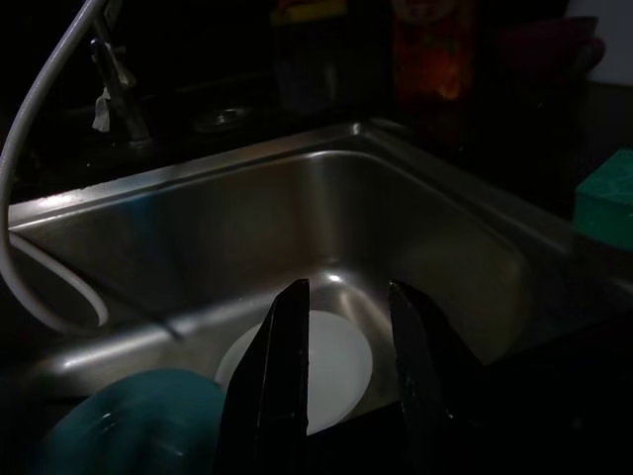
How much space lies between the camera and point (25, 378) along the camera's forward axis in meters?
0.445

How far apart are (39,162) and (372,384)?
17.76 inches

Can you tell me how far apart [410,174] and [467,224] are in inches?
3.56

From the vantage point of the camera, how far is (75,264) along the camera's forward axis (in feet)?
1.430

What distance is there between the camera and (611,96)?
38.6 centimetres

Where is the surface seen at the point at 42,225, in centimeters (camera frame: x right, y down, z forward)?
(-28.8, -1.0, 41.3)

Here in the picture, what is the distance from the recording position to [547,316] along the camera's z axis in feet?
0.697

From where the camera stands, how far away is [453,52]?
417 millimetres

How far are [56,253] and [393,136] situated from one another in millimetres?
386

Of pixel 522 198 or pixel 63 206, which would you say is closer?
pixel 522 198

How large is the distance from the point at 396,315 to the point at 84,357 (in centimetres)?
47.6

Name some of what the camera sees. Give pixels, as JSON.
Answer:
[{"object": "white plate", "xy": [317, 360]}]

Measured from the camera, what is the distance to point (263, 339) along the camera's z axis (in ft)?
0.275

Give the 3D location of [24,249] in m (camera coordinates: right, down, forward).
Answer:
(-0.300, 0.015, 0.405)

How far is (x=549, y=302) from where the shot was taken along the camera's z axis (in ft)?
0.713

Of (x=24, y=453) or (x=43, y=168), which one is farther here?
(x=43, y=168)

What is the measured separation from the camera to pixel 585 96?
1.308 feet

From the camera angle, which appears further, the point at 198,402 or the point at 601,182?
the point at 198,402
